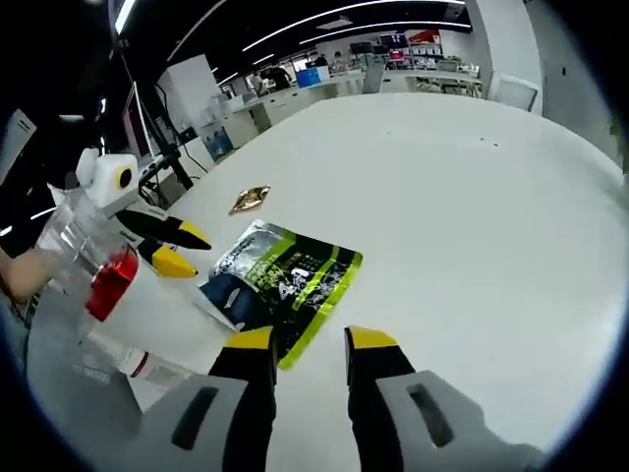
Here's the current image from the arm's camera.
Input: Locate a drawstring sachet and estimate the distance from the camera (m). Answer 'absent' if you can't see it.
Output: absent
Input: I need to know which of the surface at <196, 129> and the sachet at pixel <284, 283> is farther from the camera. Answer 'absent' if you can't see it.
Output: surface at <196, 129>
